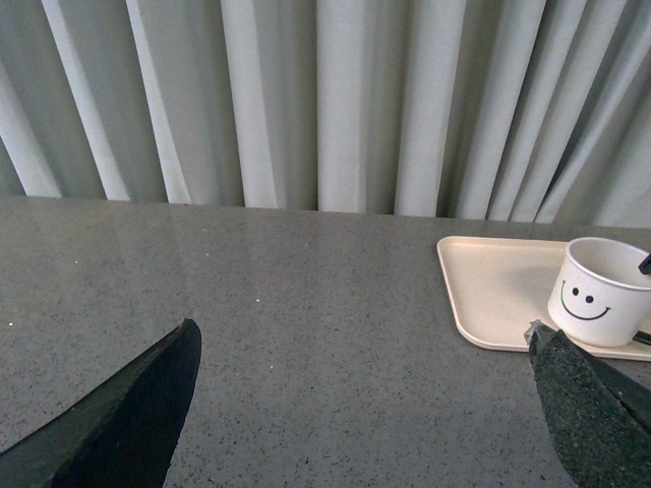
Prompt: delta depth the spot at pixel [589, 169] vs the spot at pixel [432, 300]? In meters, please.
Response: 0.133 m

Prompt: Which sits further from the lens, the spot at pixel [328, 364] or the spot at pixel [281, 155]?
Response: the spot at pixel [281, 155]

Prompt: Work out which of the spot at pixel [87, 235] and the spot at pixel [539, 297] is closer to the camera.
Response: the spot at pixel [539, 297]

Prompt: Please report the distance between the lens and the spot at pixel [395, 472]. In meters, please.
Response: 0.311 m

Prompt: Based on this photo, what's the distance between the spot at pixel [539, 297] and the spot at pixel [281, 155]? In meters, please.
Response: 0.432 m

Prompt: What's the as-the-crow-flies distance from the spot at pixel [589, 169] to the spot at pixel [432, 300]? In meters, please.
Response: 0.365 m

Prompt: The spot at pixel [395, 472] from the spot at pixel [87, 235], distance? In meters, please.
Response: 0.569 m

